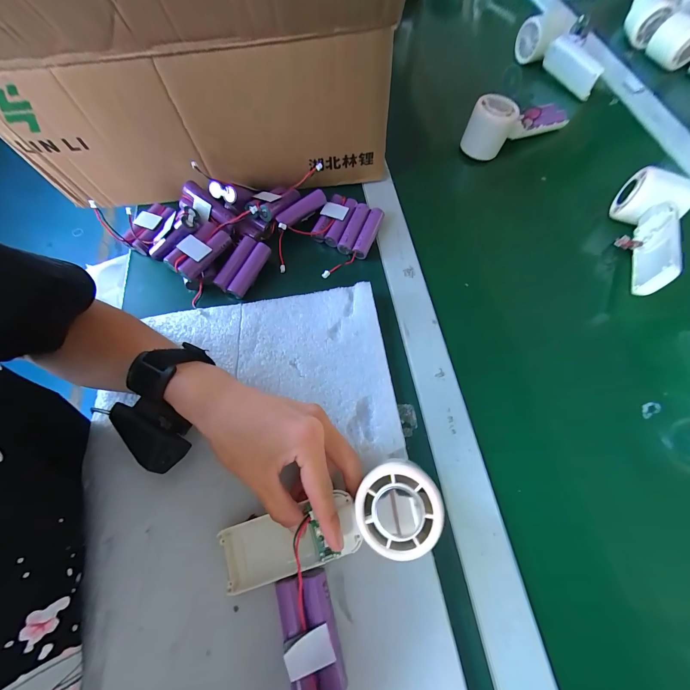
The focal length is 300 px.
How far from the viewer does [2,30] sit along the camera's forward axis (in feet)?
0.712

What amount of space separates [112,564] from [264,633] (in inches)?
4.80

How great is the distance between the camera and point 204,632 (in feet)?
0.702

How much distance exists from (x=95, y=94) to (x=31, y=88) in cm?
4.8

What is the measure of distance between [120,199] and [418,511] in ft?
1.529

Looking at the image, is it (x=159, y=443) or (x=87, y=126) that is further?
(x=87, y=126)

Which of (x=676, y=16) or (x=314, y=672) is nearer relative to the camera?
(x=314, y=672)

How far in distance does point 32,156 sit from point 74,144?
0.191 ft

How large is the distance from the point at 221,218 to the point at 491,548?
411mm

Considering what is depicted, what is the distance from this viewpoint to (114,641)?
0.662 feet

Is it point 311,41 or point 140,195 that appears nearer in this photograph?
point 311,41

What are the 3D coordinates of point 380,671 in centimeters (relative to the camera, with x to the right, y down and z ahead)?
(2.5, 22.5, 20.9)

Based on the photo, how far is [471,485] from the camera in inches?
10.19

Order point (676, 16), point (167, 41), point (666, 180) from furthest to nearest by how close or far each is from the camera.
point (676, 16) > point (666, 180) > point (167, 41)

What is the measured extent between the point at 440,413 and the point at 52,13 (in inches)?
16.72

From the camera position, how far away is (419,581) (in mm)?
225

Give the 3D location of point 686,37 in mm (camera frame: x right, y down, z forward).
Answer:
(542, -488, 478)

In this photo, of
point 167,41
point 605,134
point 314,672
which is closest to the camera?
point 314,672

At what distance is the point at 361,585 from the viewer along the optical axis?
227mm

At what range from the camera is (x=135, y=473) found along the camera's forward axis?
0.252 metres

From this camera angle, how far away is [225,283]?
329mm

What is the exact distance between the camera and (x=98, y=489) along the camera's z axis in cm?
24.6

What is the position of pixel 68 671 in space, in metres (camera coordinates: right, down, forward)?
(-0.165, 0.194, 0.180)
